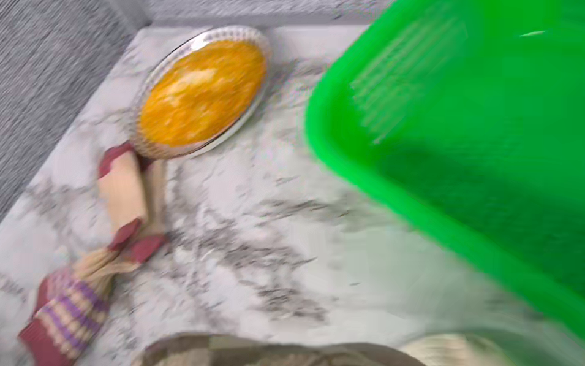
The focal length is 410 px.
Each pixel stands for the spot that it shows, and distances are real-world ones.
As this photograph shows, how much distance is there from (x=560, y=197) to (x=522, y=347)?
10.7cm

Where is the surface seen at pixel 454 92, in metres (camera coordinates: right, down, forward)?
(0.138, -0.073, 0.425)

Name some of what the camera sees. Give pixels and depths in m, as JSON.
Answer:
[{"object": "basket", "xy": [576, 179], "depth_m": 0.354}]

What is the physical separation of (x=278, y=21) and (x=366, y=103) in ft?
0.95

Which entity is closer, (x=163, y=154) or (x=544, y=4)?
(x=544, y=4)

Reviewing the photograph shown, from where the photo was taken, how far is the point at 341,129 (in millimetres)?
362

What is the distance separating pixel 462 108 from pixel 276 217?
0.19m

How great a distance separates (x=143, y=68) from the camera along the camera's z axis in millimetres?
695

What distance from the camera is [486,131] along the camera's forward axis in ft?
1.31

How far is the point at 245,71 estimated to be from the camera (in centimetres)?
51.3

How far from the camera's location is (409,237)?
1.235 feet

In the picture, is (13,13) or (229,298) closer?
(229,298)

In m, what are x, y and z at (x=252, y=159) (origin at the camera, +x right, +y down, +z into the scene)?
(-0.050, -0.025, 0.487)

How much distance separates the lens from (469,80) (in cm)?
42.5

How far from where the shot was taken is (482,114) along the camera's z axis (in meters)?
0.41

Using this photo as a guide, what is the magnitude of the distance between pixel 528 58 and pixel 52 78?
2.202ft

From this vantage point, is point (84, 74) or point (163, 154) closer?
point (163, 154)

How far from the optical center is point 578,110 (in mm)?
381
